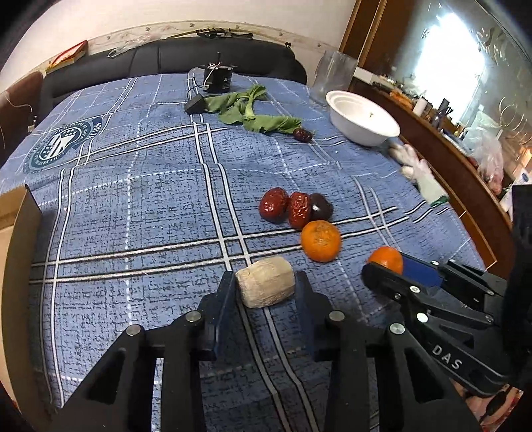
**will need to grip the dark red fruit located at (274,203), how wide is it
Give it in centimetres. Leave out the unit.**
2.1

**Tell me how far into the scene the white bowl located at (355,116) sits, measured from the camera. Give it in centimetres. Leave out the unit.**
34.6

